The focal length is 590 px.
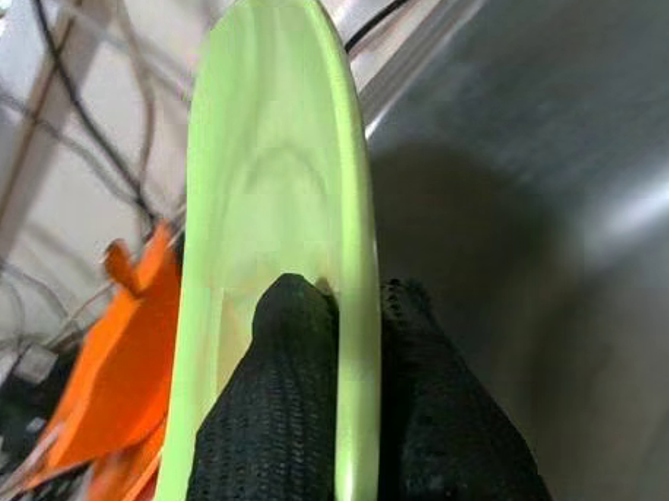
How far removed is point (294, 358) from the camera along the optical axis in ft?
0.226

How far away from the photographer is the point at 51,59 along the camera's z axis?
0.427 metres

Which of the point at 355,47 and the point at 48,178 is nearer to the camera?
the point at 355,47

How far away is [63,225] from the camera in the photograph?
0.590 meters

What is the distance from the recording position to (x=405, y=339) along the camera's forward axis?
7.3cm

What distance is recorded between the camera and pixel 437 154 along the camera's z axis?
0.338m

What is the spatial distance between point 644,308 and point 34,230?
22.32 inches

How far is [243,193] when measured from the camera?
183mm

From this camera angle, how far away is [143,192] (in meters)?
0.527

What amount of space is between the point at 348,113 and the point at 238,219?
4.41 inches

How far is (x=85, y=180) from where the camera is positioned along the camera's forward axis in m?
0.540

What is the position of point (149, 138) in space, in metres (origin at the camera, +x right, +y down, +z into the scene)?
(-0.158, -0.096, 0.490)

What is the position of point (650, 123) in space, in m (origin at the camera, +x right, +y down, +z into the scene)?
(0.165, -0.066, 0.315)

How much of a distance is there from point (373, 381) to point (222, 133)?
15.0 centimetres

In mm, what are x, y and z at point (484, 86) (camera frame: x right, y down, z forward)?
(78, -86, 313)

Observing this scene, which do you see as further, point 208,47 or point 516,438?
point 208,47

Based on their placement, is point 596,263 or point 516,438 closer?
point 516,438

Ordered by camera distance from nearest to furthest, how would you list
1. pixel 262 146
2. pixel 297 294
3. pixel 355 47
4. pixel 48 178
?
pixel 297 294
pixel 262 146
pixel 355 47
pixel 48 178

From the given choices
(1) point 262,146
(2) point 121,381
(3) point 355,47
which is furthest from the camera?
(3) point 355,47

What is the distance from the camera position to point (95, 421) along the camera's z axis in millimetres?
334

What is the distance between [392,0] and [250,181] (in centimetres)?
25.2

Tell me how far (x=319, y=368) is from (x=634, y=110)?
0.991 feet

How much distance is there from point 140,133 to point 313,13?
1.405ft
